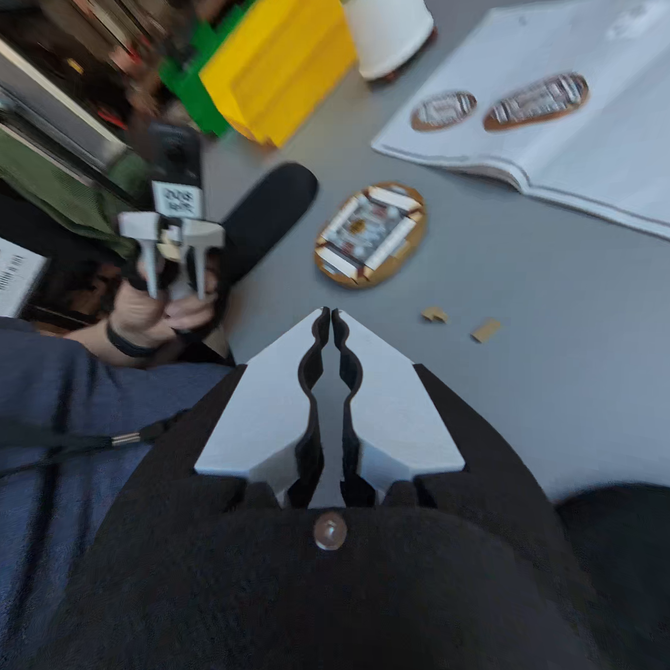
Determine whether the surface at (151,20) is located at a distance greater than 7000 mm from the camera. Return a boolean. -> False
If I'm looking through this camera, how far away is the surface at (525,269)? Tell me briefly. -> Somewhere near 176 mm.
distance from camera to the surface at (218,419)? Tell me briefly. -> Around 76 mm.
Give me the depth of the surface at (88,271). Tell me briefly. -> Looks like 2266 mm.
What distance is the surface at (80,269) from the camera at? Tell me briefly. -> That's 2180 mm.
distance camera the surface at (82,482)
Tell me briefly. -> Approximately 183 mm.
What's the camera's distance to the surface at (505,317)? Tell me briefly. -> Roughly 172 mm.
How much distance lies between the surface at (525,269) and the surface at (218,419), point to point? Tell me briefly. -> roughly 193 mm
